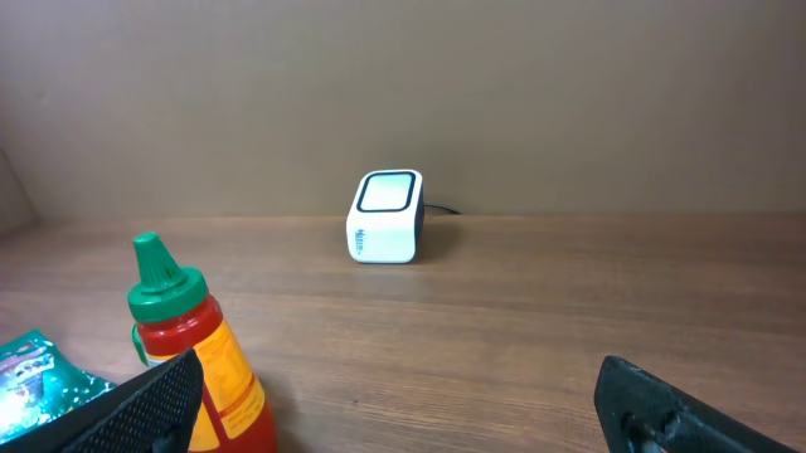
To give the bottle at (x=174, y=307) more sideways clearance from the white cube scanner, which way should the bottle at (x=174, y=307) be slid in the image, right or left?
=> left
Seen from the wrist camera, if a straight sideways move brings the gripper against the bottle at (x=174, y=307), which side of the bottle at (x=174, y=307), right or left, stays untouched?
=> left
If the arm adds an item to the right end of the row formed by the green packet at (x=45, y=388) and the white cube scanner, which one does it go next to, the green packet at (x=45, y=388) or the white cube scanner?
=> the white cube scanner
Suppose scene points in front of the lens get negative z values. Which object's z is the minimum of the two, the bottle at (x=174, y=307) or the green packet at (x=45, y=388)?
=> the green packet
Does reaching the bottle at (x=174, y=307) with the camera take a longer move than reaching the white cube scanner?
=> no
